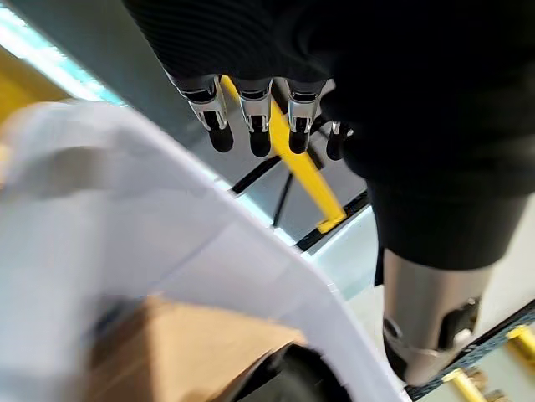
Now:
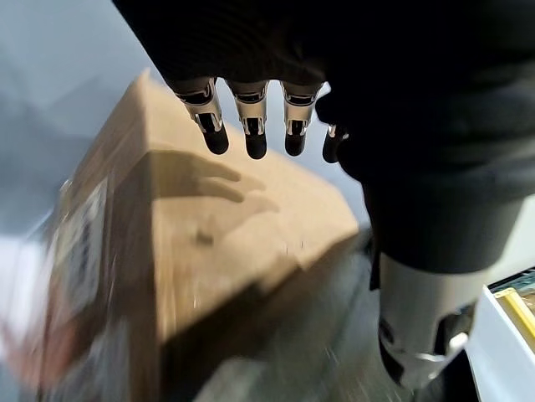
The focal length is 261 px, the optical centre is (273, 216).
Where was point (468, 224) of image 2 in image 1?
on the gripper
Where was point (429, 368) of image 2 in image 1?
on the gripper
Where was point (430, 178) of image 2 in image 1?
on the gripper
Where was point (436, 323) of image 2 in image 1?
on the gripper
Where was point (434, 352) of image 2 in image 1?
on the gripper
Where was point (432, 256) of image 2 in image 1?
on the gripper
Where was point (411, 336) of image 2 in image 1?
on the gripper
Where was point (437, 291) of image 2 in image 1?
on the gripper
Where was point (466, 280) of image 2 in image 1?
on the gripper
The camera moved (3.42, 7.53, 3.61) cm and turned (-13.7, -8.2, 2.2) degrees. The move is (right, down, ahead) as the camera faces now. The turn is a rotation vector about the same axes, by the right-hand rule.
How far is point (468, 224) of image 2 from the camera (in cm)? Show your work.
In image 1: it moves with the camera, so can't triangulate
Estimated depth ≈ 5.4 cm
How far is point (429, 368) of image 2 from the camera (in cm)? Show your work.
In image 1: it moves with the camera, so can't triangulate
Estimated depth ≈ 7.8 cm
